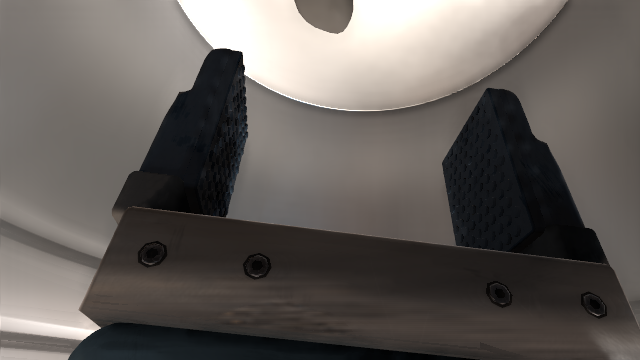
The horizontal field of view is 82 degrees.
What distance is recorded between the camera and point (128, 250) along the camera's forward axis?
0.204ft

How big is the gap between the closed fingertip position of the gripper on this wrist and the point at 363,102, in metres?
0.141

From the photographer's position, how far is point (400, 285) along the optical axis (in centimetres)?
6.4

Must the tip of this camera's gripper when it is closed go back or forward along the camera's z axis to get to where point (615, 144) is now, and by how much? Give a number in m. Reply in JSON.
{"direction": "forward", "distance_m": 0.024}

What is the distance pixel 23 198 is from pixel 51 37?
0.190 feet

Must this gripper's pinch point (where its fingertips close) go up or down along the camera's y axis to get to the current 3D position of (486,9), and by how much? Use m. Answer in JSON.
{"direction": "up", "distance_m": 0.066}

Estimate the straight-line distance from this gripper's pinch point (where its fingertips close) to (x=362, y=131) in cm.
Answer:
14.0

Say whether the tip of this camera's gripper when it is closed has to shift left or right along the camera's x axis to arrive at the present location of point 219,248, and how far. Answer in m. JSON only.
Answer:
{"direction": "left", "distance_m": 0.030}

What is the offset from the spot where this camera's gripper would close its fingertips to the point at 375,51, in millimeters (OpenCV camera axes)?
(21, -55, 94)

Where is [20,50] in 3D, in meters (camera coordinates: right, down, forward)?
(-0.095, -0.041, 0.116)

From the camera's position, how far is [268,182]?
0.241m

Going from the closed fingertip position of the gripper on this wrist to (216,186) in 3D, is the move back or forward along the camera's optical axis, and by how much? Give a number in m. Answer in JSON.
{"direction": "back", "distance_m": 0.031}

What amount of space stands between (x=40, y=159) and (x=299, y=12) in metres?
0.130

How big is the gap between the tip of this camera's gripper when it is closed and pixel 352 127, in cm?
14.1

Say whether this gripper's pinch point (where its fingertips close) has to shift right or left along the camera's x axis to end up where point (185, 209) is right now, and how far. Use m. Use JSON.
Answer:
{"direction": "left", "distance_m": 0.043}

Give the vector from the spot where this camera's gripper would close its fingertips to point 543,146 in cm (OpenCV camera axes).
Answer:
(4.9, 1.4, -2.8)

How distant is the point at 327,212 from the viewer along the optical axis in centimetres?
24.5

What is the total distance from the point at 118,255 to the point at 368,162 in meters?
0.208

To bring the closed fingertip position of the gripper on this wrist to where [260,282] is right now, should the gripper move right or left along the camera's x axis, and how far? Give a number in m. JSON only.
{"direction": "left", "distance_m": 0.022}

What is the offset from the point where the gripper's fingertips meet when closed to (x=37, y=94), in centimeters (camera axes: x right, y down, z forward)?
(-11.1, -0.7, 0.0)
